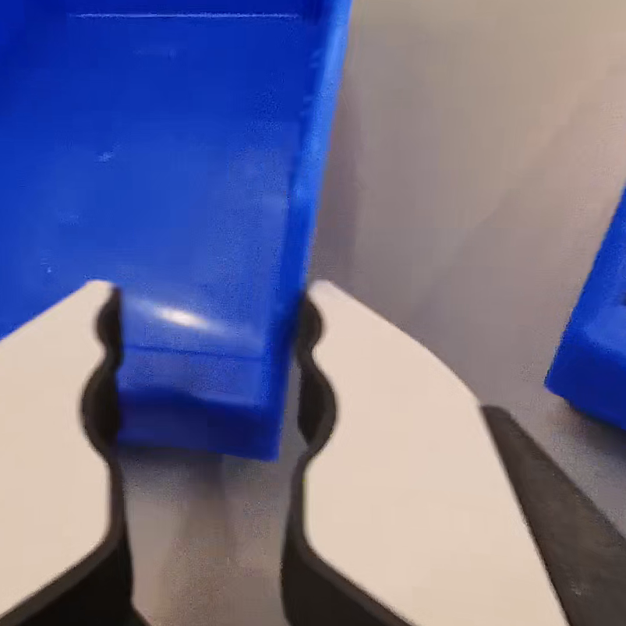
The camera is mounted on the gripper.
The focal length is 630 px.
- Tell me if point x=65, y=125 is beyond 40 cm from the camera. Return a boolean.
- False
- What is the depth value of point x=181, y=17? A rough figure will do.
- It's 35 cm away.
- Find the depth of point x=587, y=98. A rough figure will do.
- It's about 31 cm away.
- Is the gap between the camera and point x=252, y=486 smaller than 10 cm? Return a boolean.
- False
- distance from camera to point x=31, y=586? A rough figure will do.
- 6 cm, roughly.
